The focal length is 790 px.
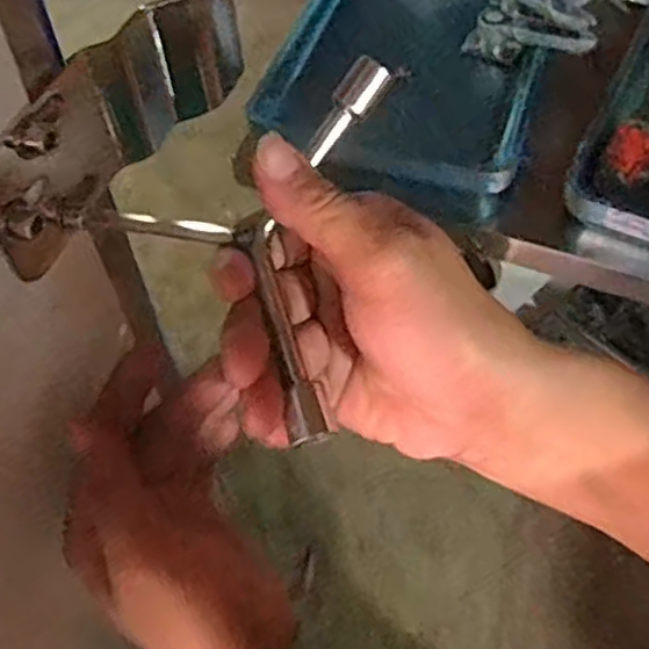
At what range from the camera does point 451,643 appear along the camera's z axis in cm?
142.2

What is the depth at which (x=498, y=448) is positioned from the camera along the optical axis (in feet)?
0.923

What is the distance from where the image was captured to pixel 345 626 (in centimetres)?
135.3

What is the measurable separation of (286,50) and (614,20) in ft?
1.794

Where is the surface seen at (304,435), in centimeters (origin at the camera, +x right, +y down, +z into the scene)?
(-0.6, 3.6, 25.7)

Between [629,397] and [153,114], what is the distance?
0.220m

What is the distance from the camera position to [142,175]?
2210mm

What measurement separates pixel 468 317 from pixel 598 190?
2.659ft

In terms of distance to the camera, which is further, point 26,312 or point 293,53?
point 293,53

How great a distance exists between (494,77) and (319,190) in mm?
1037

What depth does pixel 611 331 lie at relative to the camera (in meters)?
1.579

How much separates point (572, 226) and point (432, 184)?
200 mm

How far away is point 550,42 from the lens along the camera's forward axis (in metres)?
1.127

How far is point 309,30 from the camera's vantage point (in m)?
1.248

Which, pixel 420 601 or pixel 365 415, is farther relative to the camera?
pixel 420 601

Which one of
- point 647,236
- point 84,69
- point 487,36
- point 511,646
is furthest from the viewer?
point 511,646

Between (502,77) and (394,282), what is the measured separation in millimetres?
1047

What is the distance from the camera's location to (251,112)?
44.61 inches

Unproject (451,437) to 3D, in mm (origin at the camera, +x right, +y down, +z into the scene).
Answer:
(45, 40, 280)

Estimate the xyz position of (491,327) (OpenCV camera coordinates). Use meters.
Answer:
(0.057, 0.001, 0.266)

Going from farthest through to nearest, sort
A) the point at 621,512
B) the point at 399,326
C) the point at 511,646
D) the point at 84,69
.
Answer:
the point at 511,646 → the point at 621,512 → the point at 84,69 → the point at 399,326

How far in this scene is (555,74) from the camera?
3.746 ft

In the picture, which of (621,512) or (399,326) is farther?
(621,512)
